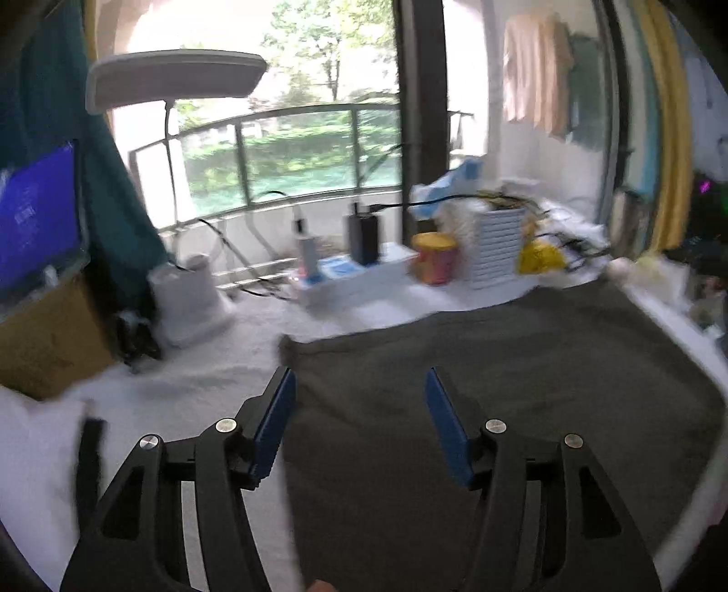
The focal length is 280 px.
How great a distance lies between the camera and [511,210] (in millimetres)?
325

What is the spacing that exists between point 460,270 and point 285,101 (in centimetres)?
167.5

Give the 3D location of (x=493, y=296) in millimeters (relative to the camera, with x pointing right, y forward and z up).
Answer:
(185, 361, 3)

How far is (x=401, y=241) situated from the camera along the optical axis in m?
0.539

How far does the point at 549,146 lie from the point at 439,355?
7.031ft

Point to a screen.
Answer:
[39, 216]

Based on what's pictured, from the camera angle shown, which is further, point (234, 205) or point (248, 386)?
point (234, 205)

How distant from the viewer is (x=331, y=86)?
1.428 m

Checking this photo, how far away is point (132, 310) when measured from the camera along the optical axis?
1.061 ft

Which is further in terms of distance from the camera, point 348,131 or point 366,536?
point 348,131

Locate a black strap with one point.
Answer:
(88, 464)

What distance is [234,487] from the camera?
53 mm

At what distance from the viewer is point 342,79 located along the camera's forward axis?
141.9 centimetres

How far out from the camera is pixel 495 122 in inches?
63.80

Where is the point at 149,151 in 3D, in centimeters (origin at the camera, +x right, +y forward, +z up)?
(-133.7, 121.6, 92.8)

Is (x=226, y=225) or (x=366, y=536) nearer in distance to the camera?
(x=366, y=536)

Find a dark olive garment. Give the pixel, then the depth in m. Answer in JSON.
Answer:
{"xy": [500, 373], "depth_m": 0.240}

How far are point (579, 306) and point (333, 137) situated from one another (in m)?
1.787

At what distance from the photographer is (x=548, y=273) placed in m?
0.401

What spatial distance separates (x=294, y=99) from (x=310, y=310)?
167.5 centimetres
